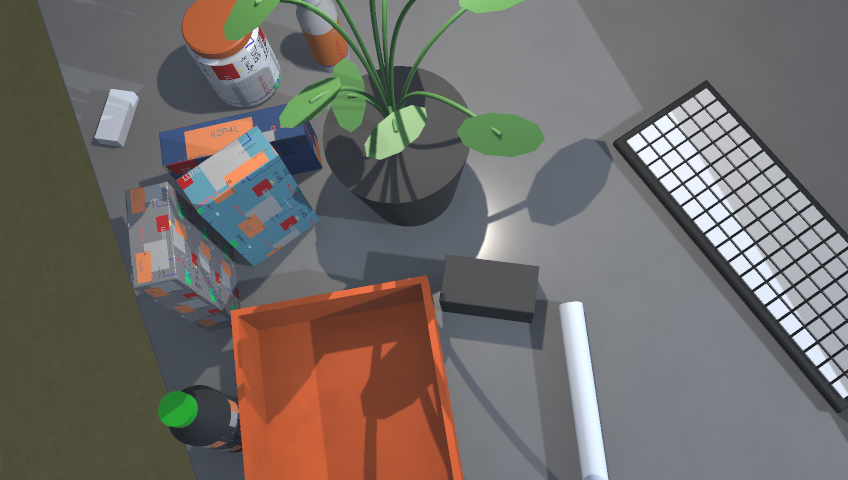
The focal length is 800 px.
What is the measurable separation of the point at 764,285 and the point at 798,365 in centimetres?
8.6

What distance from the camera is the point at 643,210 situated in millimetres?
875

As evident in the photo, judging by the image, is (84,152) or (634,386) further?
(84,152)

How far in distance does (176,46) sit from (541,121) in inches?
18.11

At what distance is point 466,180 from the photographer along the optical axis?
90.4 cm

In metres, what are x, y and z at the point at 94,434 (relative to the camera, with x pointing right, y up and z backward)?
(-0.715, -0.422, -1.734)

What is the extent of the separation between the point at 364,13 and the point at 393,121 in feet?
1.25

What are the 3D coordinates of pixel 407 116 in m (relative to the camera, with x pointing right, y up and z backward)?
(-0.014, 0.101, -0.655)

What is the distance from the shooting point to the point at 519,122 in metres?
0.58

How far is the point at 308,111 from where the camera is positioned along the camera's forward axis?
0.63 meters

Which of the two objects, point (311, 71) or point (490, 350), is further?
point (311, 71)

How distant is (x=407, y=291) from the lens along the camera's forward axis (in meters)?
0.81

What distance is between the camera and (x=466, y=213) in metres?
0.89

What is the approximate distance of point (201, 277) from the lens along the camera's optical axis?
2.501ft

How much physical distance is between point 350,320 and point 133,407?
1.08 m

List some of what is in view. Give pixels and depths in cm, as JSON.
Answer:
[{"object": "block", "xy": [117, 117], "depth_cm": 94.9}, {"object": "box", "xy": [489, 288], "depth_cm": 81.2}]

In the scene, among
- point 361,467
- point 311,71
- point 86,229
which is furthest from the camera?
point 86,229

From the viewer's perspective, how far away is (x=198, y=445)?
726 millimetres
